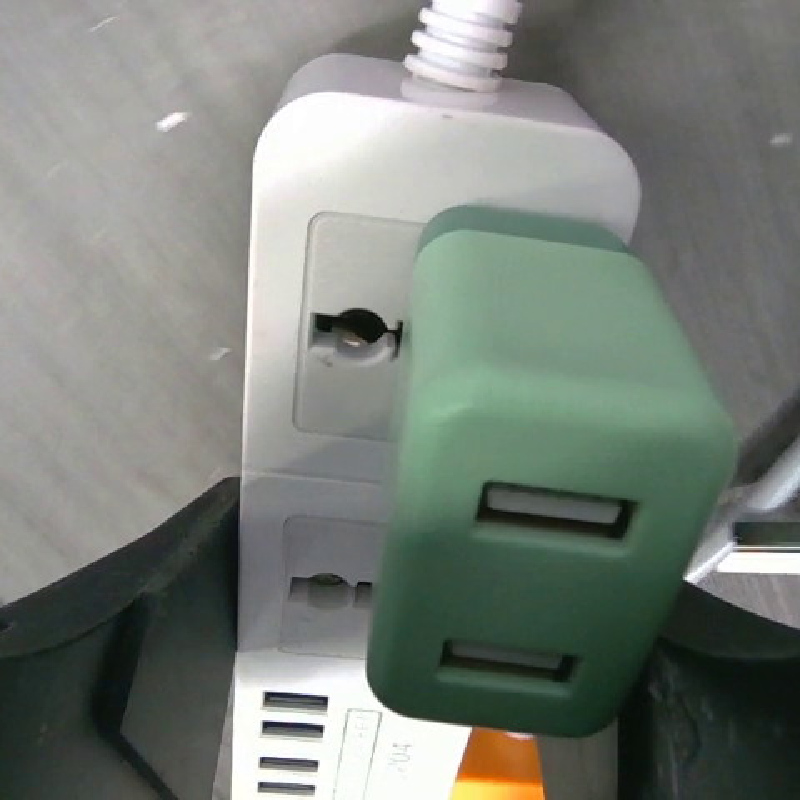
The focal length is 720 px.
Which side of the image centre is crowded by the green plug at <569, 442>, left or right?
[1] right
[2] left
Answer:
1
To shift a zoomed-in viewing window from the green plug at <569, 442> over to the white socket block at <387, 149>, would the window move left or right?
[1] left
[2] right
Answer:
1
